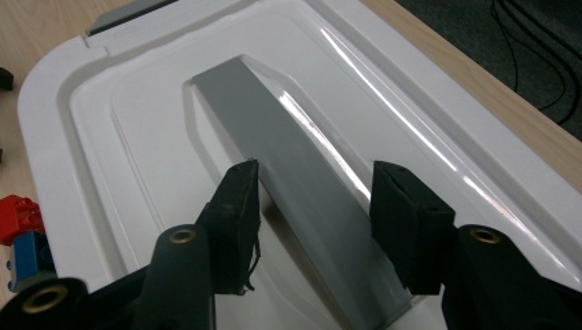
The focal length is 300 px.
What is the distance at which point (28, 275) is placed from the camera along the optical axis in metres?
0.197

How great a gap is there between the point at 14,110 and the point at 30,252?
0.176 meters

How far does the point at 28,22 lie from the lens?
1.153 feet

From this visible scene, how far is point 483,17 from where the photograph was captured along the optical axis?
1.214 m

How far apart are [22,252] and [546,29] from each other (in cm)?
165.5

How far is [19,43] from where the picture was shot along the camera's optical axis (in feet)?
1.105

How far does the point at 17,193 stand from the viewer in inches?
10.09

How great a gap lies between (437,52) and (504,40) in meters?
1.140

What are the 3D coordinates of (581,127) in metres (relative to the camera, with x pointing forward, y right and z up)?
(0.987, 0.967, 0.125)

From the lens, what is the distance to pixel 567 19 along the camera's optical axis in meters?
1.192

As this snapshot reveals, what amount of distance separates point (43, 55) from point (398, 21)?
399mm

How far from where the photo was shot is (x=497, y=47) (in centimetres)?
114.3

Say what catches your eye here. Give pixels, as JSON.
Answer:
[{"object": "grey handle", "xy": [302, 186]}]

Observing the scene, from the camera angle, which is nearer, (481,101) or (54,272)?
(54,272)

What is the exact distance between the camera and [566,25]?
1180mm

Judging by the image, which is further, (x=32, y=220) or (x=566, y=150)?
(x=566, y=150)

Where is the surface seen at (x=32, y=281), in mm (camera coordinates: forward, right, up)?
(207, -181, -81)

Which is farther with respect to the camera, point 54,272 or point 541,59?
point 541,59
